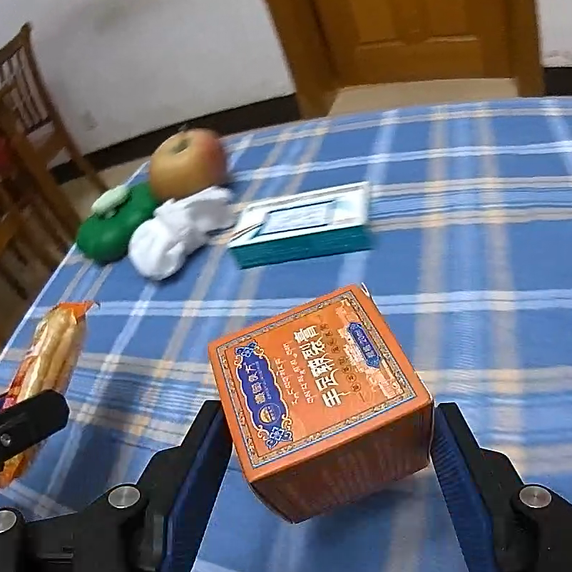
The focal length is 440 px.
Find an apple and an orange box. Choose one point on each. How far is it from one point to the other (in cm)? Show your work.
Apple: at (187, 161), depth ~ 32.3 cm
Orange box: at (327, 406), depth ~ 10.0 cm
Gap in the image plane ~ 17.4 cm
Depth gap = 32.3 - 10.0 = 22.3 cm
Straight-line distance = sqrt(gap in the image plane**2 + depth gap**2) = sqrt(17.4**2 + 22.3**2) = 28.3 cm
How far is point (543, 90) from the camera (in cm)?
143.7
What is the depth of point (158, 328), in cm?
27.0
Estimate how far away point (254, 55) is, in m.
1.556
